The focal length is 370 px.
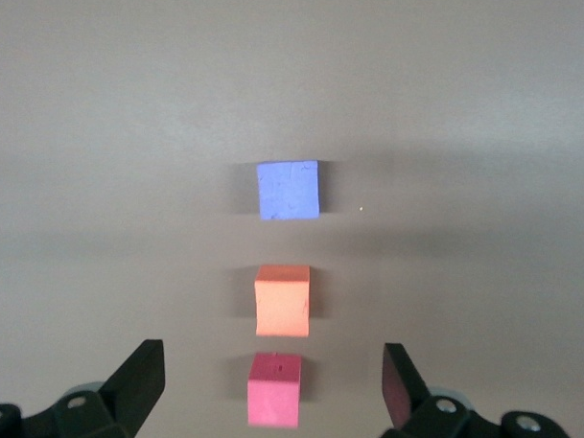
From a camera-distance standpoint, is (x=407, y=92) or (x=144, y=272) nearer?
(x=407, y=92)

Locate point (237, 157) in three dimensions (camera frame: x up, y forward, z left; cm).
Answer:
(7.1, 43.5, 6.4)

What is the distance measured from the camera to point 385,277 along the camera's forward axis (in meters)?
0.453

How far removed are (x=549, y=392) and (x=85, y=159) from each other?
25.66 inches

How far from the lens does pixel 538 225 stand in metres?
0.429

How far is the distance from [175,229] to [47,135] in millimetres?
187

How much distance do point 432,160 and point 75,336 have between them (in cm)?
50.8

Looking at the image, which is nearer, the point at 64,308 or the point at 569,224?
the point at 569,224

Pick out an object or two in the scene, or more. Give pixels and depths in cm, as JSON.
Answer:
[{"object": "pinkish-red cube", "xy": [274, 389], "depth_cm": 42.8}, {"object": "purple-blue cube", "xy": [289, 190], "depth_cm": 38.4}, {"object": "orange block", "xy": [283, 300], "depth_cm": 40.6}]

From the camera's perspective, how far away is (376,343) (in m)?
0.470

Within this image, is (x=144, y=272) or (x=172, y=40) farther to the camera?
(x=144, y=272)

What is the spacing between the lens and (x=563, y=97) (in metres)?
0.401

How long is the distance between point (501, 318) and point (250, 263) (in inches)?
12.55

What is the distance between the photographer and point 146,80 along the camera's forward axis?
0.424 meters

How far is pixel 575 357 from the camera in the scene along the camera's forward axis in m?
0.458

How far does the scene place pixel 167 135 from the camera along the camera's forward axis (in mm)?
435

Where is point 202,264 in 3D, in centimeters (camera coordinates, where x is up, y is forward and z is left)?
(-5.6, 46.4, 11.1)

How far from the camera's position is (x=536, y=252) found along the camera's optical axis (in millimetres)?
436
